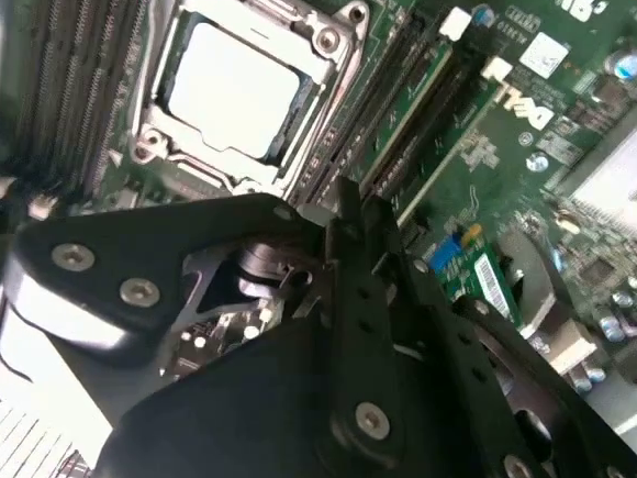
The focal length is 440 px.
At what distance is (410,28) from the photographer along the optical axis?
14.9 cm

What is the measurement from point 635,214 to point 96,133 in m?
0.231

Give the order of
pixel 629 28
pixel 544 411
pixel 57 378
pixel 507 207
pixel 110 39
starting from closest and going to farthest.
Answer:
pixel 57 378, pixel 544 411, pixel 629 28, pixel 110 39, pixel 507 207

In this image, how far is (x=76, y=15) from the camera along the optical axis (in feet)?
0.539

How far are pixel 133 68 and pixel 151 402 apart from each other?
0.154 meters

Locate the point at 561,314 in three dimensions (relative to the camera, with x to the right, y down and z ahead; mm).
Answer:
(76, 24, 134)

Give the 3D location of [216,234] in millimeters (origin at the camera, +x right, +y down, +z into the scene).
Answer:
(-22, -1, 96)

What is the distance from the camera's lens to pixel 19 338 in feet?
0.244

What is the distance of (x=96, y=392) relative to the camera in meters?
0.068

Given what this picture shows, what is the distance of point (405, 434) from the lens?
65mm

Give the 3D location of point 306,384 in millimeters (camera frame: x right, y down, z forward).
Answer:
(-2, 24, 74)

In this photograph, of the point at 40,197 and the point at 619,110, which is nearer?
the point at 619,110

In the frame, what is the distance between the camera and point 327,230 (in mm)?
127

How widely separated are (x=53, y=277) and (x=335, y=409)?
0.048m

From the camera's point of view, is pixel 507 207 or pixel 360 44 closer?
pixel 360 44

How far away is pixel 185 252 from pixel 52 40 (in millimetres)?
141

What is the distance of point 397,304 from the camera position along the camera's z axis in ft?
0.369

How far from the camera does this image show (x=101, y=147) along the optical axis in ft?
0.639

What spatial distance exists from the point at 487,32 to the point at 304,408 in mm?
145

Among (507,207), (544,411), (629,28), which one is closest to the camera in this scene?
(544,411)

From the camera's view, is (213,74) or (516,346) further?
(213,74)

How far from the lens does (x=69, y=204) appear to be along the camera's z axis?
0.672 ft
